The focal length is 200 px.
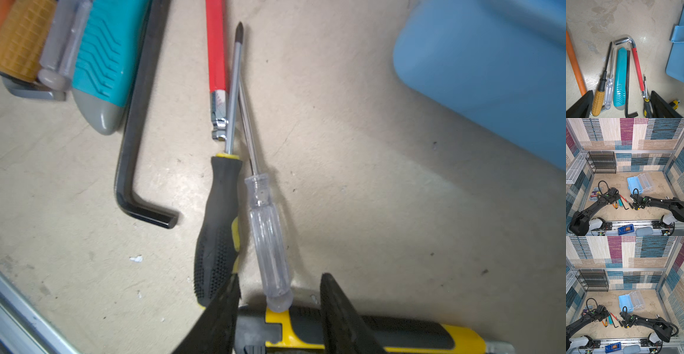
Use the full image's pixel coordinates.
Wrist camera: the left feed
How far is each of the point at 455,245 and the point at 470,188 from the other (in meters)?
0.033

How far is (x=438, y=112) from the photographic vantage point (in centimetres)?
11.7

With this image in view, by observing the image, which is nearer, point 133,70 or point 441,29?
point 441,29

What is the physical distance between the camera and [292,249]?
128 mm

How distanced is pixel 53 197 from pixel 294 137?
17.6cm

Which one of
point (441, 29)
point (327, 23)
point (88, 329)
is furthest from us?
point (88, 329)

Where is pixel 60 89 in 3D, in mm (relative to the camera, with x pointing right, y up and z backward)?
(-141, 51, -128)

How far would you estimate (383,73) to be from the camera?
0.119m

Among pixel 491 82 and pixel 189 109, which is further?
pixel 189 109

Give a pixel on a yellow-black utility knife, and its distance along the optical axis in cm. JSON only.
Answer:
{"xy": [398, 332], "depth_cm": 11.0}

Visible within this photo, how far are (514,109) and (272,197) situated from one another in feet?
0.402

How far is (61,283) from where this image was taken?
0.145 meters

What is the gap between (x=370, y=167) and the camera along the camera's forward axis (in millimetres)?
122

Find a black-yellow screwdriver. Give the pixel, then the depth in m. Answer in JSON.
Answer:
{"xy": [219, 220], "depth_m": 0.111}

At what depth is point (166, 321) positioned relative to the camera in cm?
13.8

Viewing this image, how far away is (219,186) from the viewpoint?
113 millimetres

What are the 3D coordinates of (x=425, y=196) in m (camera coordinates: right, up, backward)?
(0.087, -0.013, -0.119)

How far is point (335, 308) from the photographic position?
7.3 cm

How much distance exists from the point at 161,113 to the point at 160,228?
7.3cm
